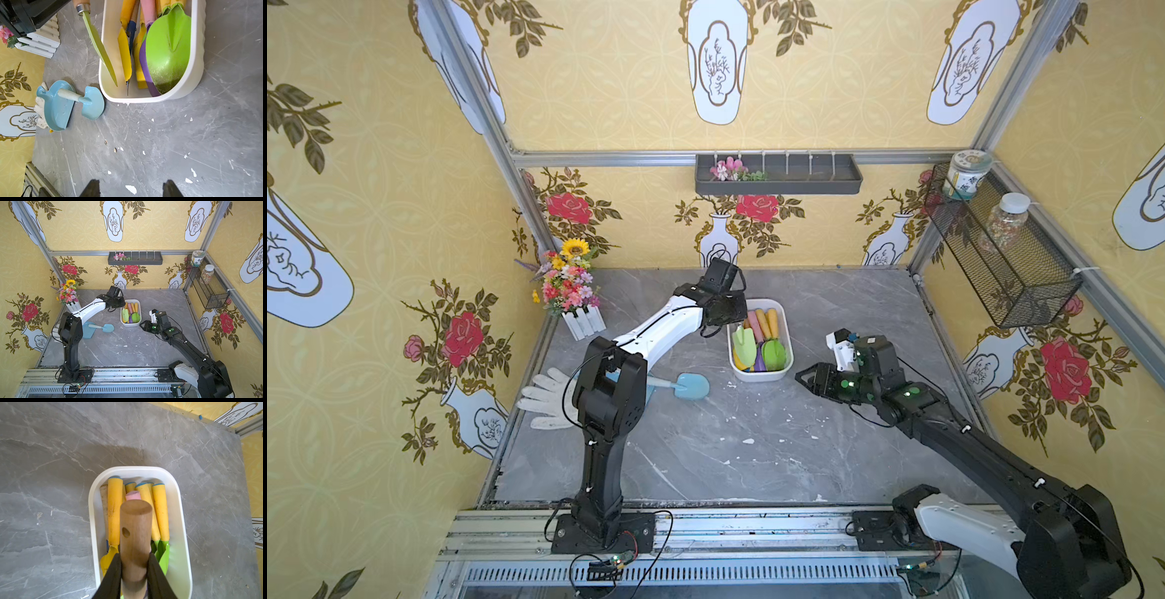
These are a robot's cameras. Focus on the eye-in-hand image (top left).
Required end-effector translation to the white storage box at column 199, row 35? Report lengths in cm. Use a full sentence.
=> The displacement from the fingertips to the white storage box at column 199, row 35 in the end-effector frame is 8.0 cm right, 7.3 cm up and 12.3 cm forward.
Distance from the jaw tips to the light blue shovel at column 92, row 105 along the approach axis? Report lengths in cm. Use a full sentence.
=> To be level with the light blue shovel at column 92, row 105, the gripper must still advance 27.4 cm.
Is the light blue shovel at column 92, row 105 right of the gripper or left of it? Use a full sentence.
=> The light blue shovel at column 92, row 105 is positioned to the gripper's left.
